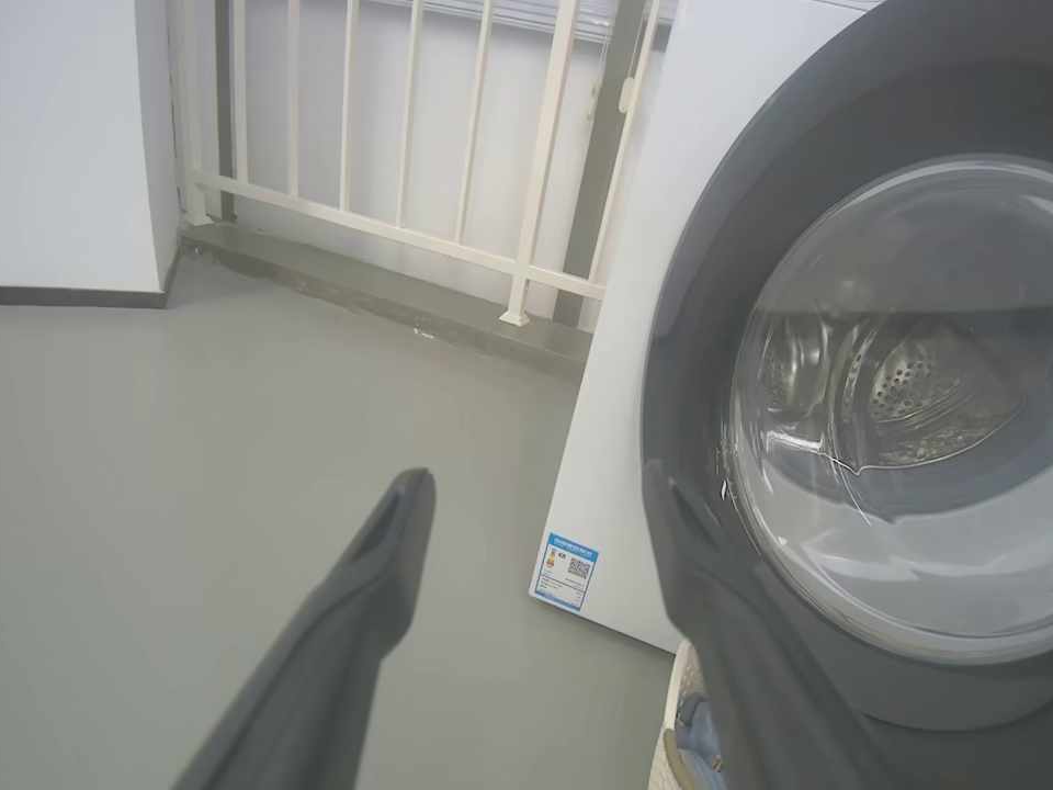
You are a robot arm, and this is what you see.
gripper opening for the blue label:
0.06 metres.
white railing pixel:
(400,165)
